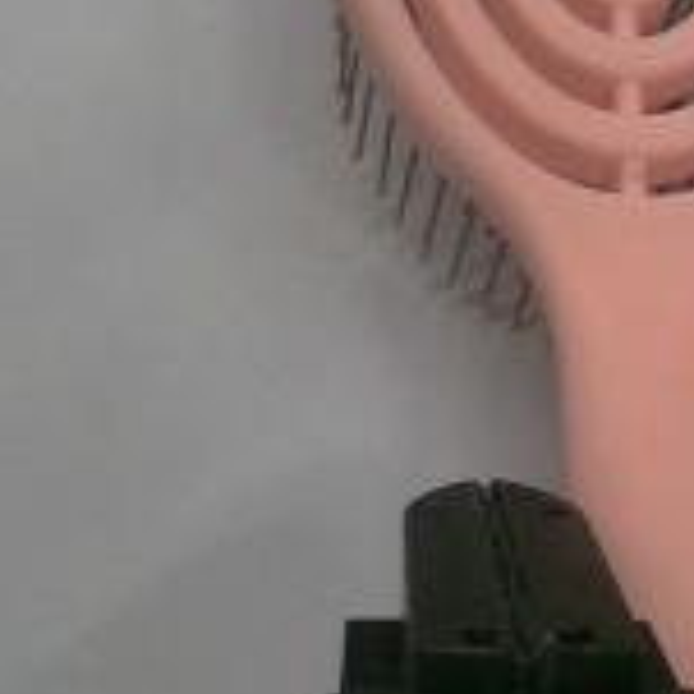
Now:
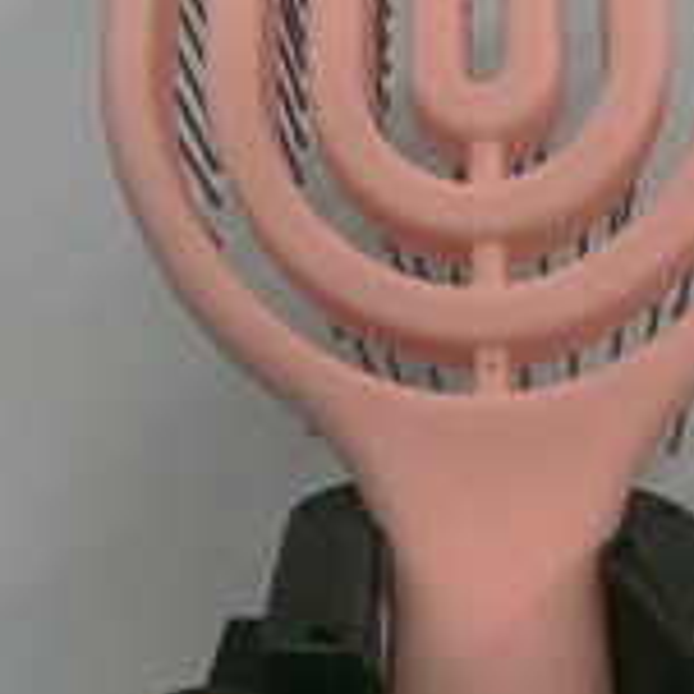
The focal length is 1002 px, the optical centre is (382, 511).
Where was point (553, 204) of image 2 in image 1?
moved
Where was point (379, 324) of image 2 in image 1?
moved
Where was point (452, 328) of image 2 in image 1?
moved
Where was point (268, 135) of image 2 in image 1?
moved
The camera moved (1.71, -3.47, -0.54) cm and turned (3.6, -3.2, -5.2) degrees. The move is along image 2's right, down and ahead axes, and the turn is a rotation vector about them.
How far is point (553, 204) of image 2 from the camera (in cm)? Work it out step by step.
Same point in image 1: it moved, so can't triangulate
Depth ≈ 7.8 cm
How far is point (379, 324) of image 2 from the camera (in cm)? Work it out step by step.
Same point in image 1: it moved, so can't triangulate
Depth ≈ 8.1 cm
